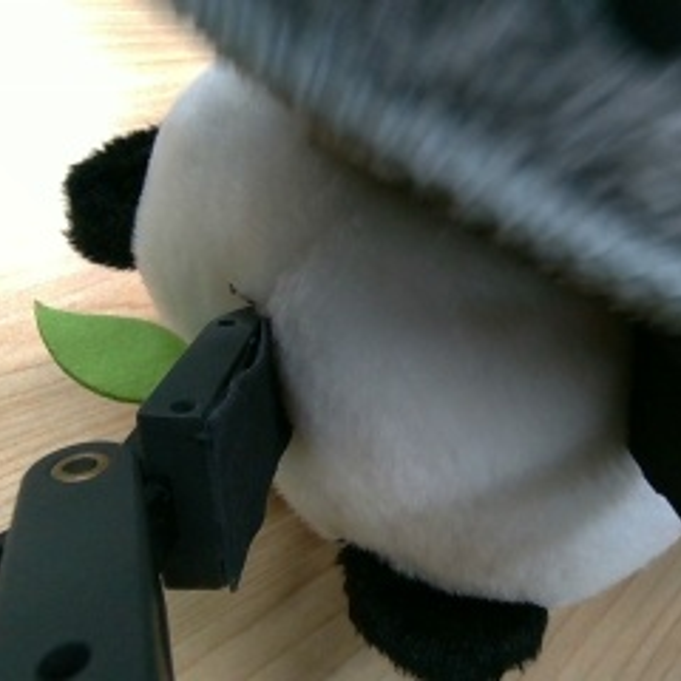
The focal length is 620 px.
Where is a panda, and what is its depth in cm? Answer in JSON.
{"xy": [415, 427], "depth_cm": 8.7}
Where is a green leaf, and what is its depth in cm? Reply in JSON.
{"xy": [112, 347], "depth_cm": 16.8}
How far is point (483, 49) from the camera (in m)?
0.07
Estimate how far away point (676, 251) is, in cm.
7.0
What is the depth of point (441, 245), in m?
0.08
